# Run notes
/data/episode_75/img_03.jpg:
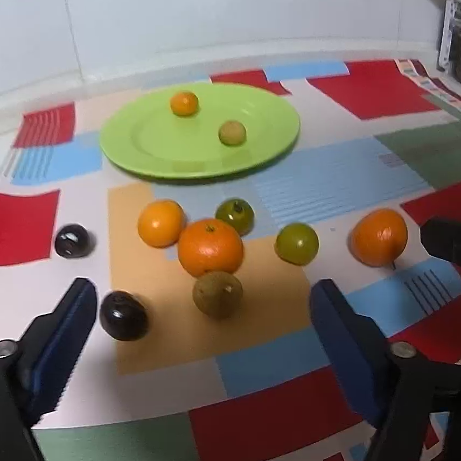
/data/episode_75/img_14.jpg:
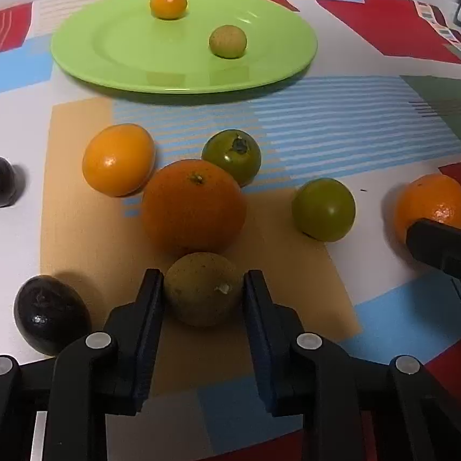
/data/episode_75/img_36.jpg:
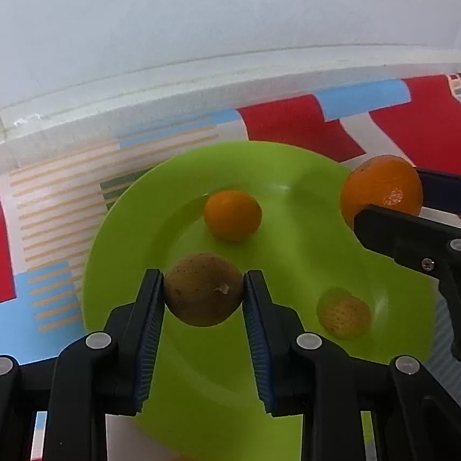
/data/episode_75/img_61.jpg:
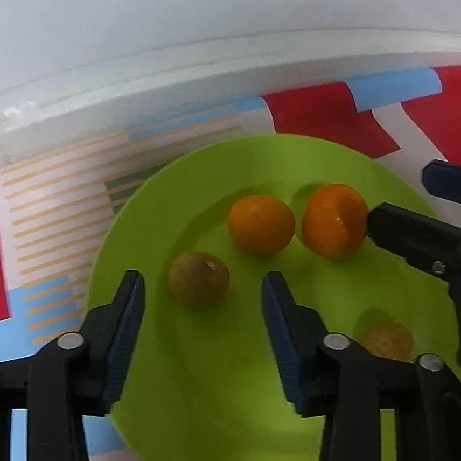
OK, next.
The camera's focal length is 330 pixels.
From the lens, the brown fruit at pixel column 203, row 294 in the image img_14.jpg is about 103 mm away.
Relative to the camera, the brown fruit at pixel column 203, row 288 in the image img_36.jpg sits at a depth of 103 mm.
